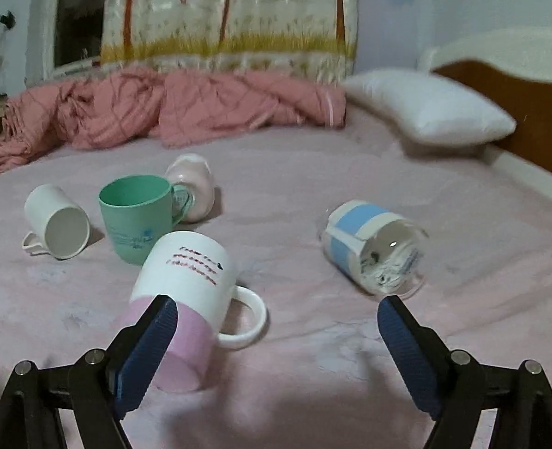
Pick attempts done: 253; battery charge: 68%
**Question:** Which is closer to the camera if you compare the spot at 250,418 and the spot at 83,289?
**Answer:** spot at 250,418

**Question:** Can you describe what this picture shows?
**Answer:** Several cups and mugs are scattered on a greyish-pink surface like a bed, with a pillow and a bunched pink cloth behind them and two black gripper fingers in front.

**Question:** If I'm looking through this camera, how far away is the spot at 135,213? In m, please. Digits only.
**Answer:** 0.29

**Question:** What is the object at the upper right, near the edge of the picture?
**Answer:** A white pillow

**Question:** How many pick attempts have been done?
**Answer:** 253 attempts

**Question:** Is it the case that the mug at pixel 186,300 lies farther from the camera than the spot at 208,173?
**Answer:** No.

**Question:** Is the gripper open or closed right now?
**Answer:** The gripper is open.

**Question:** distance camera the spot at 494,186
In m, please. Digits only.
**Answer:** 0.59

